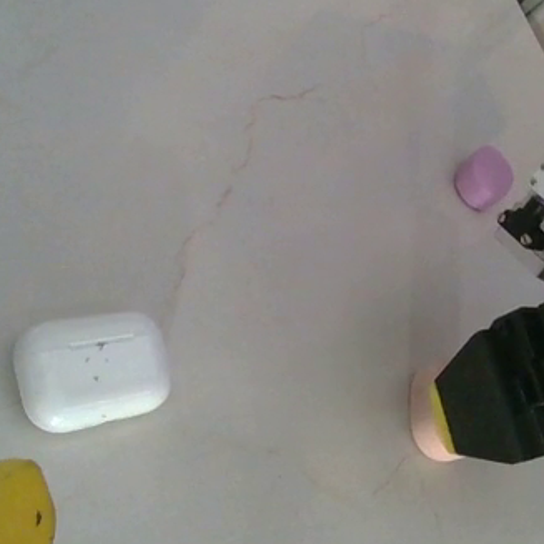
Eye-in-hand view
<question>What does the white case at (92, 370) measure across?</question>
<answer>5.8 cm</answer>
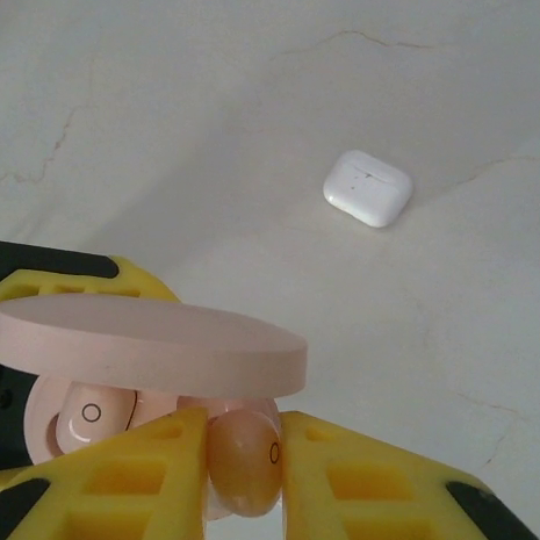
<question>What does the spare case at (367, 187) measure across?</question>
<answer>5.8 cm</answer>
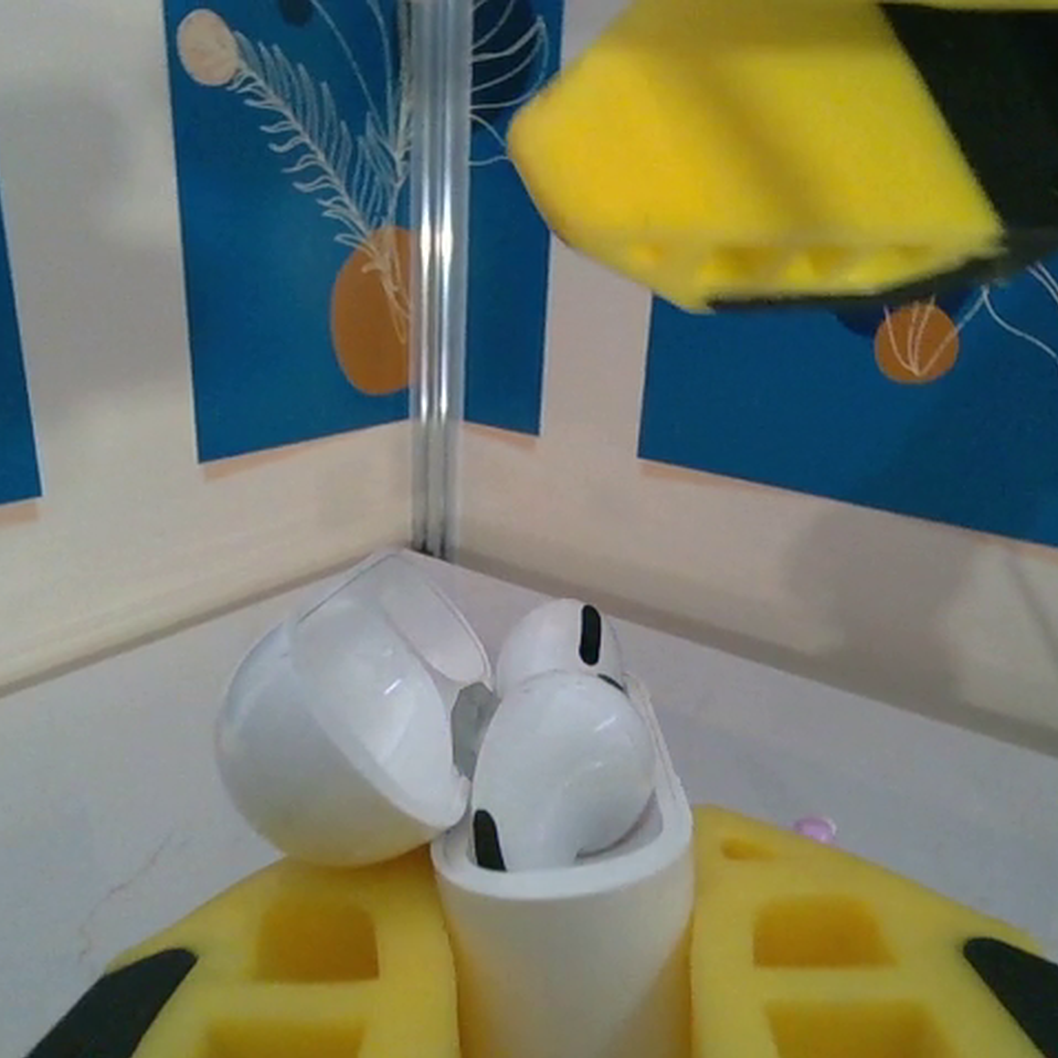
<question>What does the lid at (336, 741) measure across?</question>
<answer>2.0 cm</answer>
